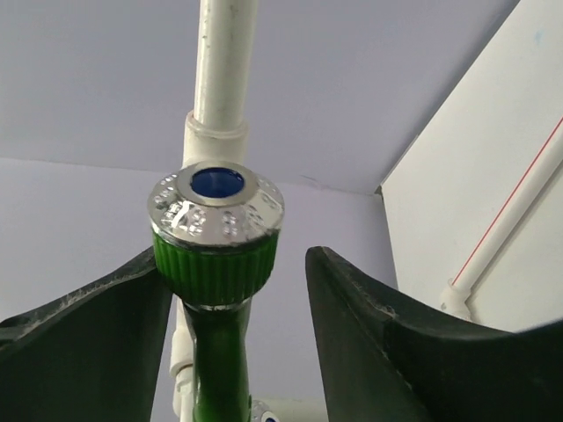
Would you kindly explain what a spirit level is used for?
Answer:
A spirit level is used to check whether a surface is perfectly horizontal or vertical.
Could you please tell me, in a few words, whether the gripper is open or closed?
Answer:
It is open.
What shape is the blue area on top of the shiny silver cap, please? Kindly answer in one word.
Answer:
Round
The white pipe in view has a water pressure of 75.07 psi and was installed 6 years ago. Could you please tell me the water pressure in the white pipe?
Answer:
The water pressure in the white pipe is 75.07 psi.
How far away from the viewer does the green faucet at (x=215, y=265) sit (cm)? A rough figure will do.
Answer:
9
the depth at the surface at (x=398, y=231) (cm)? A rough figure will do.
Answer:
80
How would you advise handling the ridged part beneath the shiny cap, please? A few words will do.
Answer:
Grip firmly, turn gently.
